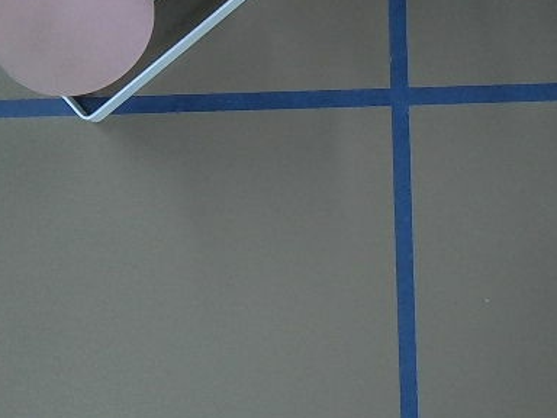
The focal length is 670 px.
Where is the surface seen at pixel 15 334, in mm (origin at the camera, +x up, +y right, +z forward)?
(-69, -144, 384)

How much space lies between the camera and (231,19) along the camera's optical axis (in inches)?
14.75

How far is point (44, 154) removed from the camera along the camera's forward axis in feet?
1.253

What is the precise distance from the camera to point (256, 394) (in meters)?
0.375

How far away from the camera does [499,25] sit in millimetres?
364

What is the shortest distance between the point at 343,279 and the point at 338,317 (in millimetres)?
21

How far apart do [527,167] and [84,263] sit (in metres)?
0.250

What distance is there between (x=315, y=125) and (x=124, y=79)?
108 millimetres

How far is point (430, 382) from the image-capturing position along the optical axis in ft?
1.209

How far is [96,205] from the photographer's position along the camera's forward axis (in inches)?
14.97

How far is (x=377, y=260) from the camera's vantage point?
37.0 cm

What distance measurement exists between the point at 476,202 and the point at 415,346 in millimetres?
86

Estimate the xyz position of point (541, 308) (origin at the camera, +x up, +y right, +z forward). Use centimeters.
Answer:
(-5.5, 14.6, 36.4)

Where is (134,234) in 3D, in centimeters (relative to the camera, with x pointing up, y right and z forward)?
(-1.4, -7.9, 37.9)

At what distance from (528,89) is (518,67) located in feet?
0.043

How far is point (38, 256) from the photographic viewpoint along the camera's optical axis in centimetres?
38.3

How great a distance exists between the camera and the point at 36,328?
1.256 ft

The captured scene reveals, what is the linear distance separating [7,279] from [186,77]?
14.8 cm
